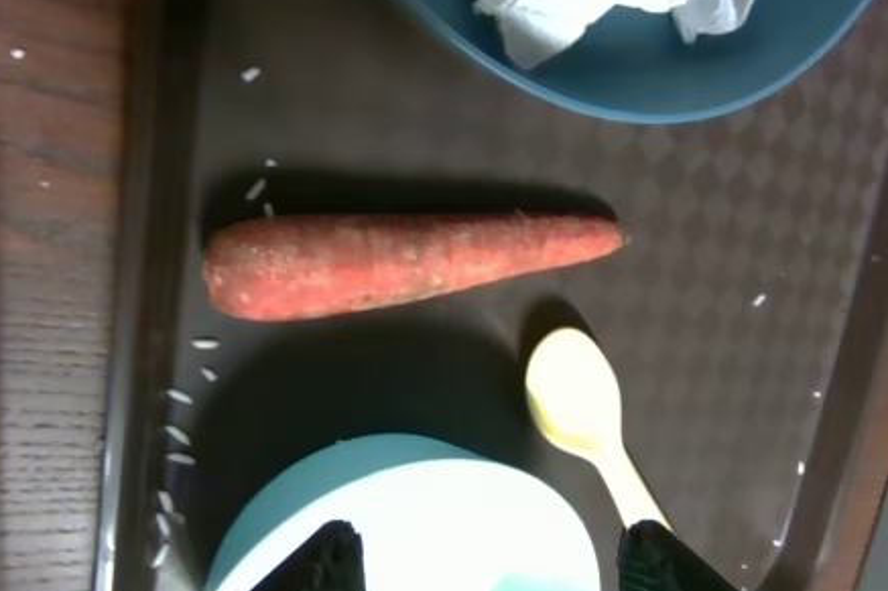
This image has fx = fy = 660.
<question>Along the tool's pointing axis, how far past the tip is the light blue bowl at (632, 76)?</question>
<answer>The light blue bowl at (632, 76) is 12.6 centimeters ahead.</answer>
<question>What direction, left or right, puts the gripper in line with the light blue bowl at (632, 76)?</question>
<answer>My answer: right.</answer>
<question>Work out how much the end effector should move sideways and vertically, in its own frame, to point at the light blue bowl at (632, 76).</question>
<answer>Aligning the claw with the light blue bowl at (632, 76) in gripper coordinates takes 4.1 centimeters to the right and 5.3 centimeters up.</answer>
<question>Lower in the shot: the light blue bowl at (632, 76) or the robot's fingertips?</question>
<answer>The robot's fingertips are lower in the shot.</answer>
